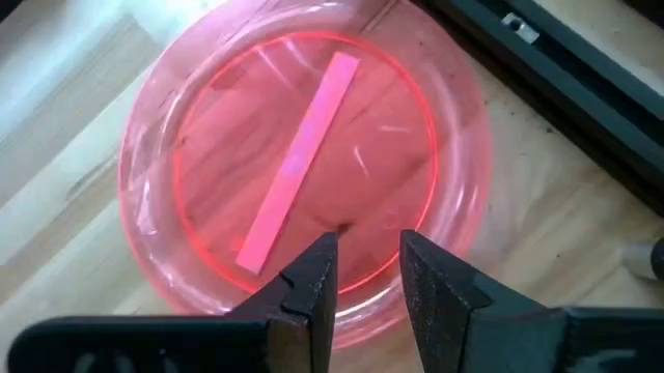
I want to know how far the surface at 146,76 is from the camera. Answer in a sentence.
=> The distance between the lens and the surface at 146,76 is 17.1 cm.
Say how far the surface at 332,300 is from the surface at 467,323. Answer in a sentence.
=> The surface at 467,323 lies at a distance from the surface at 332,300 of about 3.6 cm.
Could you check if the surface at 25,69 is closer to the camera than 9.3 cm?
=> no
